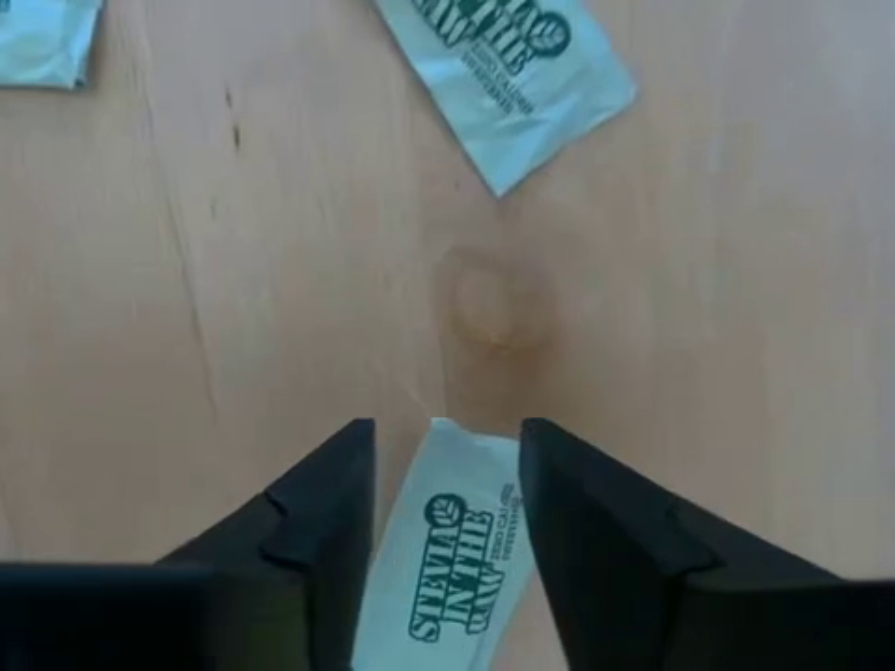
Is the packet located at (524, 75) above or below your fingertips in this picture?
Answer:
above
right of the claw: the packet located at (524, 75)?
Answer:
yep
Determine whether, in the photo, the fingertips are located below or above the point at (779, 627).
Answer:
above
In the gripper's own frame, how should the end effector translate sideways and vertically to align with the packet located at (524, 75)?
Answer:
right by 1.9 cm; up by 6.4 cm
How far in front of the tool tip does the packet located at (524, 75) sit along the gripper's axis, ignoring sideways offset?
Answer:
3.1 cm
